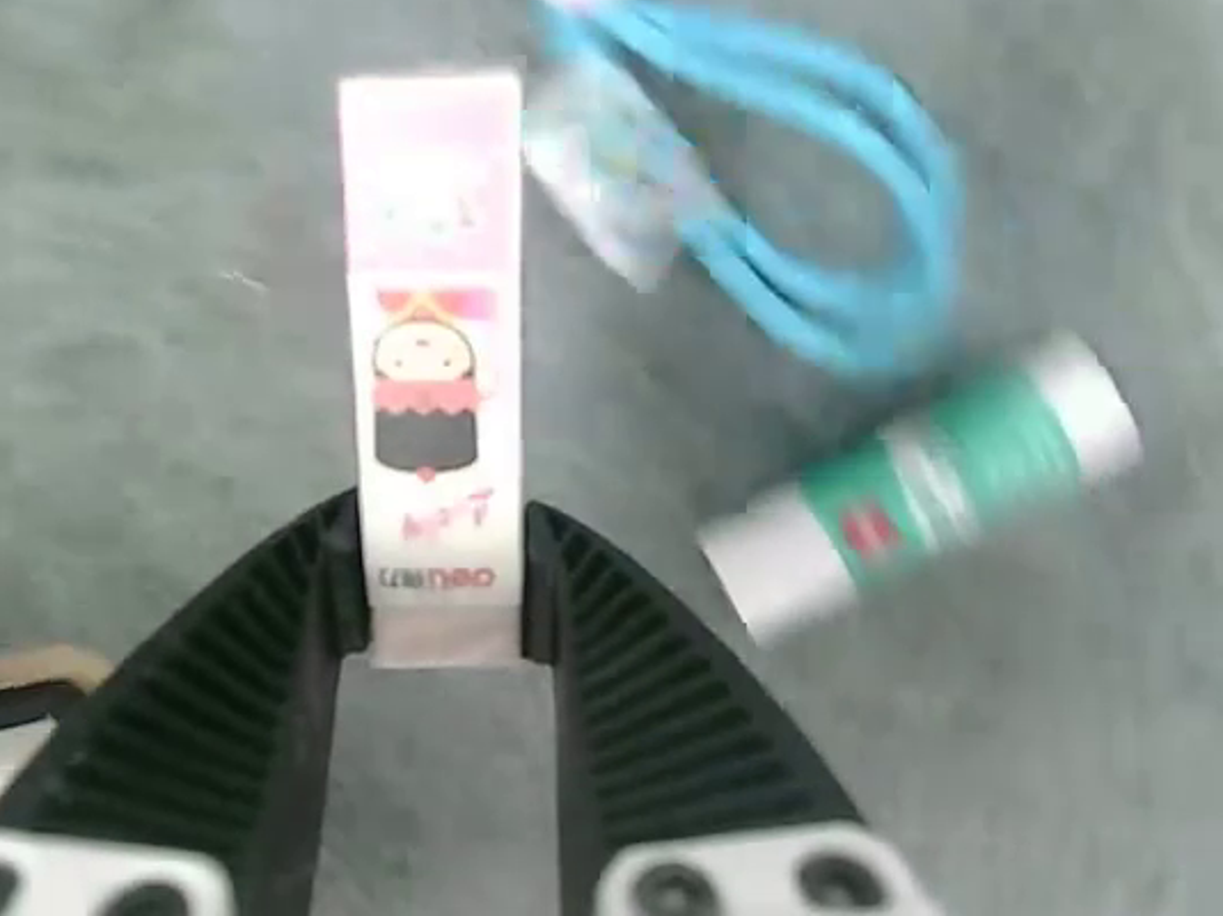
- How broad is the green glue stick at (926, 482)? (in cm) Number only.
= 2.7
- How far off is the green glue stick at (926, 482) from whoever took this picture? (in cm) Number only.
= 19.5
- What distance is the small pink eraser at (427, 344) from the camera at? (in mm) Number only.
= 113
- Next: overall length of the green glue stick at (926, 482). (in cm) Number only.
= 8.3
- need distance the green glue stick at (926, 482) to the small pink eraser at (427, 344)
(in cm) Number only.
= 12.2
